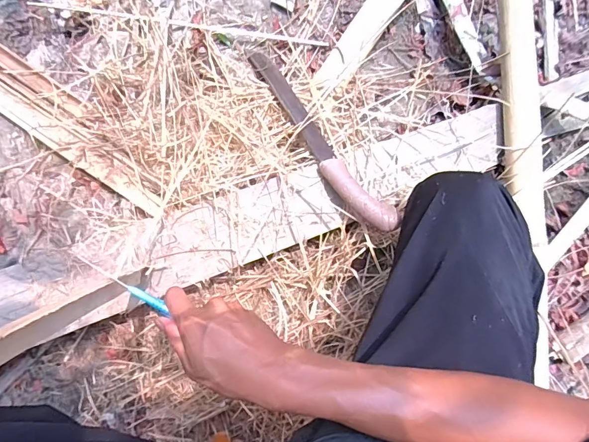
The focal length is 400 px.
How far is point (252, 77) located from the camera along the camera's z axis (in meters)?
0.683

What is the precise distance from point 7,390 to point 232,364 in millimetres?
503

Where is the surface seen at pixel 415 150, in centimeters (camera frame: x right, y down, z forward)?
(18.2, -10.7, 59.5)

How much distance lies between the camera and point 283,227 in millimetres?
553

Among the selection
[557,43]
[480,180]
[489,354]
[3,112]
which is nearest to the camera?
[489,354]

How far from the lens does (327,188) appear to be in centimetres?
56.3

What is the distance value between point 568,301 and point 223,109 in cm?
64.0

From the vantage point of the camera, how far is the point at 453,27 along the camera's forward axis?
27.87 inches

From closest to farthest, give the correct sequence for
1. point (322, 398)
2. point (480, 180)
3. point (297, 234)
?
point (322, 398) → point (480, 180) → point (297, 234)

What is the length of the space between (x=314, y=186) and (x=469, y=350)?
0.294 metres

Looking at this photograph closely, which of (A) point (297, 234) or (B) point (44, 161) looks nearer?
(A) point (297, 234)

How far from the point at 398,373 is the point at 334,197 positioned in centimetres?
29.5

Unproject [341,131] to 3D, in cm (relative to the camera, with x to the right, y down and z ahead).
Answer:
(7.0, -13.3, 58.9)

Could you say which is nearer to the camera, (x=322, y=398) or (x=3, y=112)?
(x=322, y=398)

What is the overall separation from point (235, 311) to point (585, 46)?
808mm

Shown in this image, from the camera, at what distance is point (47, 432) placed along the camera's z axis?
36.1cm

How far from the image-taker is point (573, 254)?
65.2cm

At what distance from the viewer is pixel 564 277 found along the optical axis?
2.131 ft

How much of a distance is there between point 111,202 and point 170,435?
0.391 m

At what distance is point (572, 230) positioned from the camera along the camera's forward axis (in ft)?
2.149

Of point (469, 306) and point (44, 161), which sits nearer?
point (469, 306)

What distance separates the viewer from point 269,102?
646mm

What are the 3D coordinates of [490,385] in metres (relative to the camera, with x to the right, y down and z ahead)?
(0.148, 0.123, 0.297)
